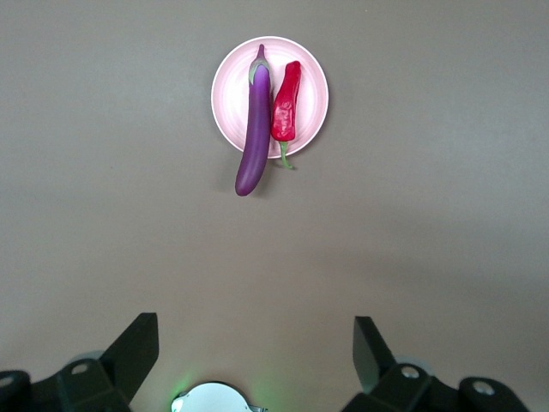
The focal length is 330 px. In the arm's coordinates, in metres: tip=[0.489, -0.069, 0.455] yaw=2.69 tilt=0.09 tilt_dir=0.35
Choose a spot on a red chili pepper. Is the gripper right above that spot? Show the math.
Red chili pepper: pixel (283, 129)
Spot straight below the gripper: (287, 205)
Gap right in the image ≈ -0.002 m
Gap up in the image ≈ 0.133 m
Image right, in the arm's axes = (cos(yaw), sin(yaw)) = (cos(2.69), sin(2.69)) = (-0.900, 0.436)
Image up, in the arm's axes = (-sin(yaw), cos(yaw)) = (-0.436, -0.900)
Move = gap right × image right + gap up × image up = -0.002 × (-0.900, 0.436) + 0.133 × (-0.436, -0.900) = (-0.056, -0.121) m
Target = tip + move = (0.489, -0.069) + (-0.056, -0.121) = (0.433, -0.190) m
Length of the move = √((-0.056)² + (-0.121)²) = 0.133 m
Lined up (within 0.02 m)? 0.133 ≥ 0.02, so no
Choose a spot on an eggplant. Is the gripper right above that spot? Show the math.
Eggplant: pixel (258, 130)
Spot straight below the gripper: (287, 205)
Gap right in the image ≈ -0.041 m
Gap up in the image ≈ 0.131 m
Image right, in the arm's axes = (cos(yaw), sin(yaw)) = (cos(2.69), sin(2.69)) = (-0.900, 0.436)
Image up, in the arm's axes = (-sin(yaw), cos(yaw)) = (-0.436, -0.900)
Move = gap right × image right + gap up × image up = -0.041 × (-0.900, 0.436) + 0.131 × (-0.436, -0.900) = (-0.020, -0.136) m
Target = tip + move = (0.489, -0.069) + (-0.020, -0.136) = (0.469, -0.205) m
Length of the move = √((-0.020)² + (-0.136)²) = 0.137 m
Lined up (within 0.02 m)? 0.137 ≥ 0.02, so no
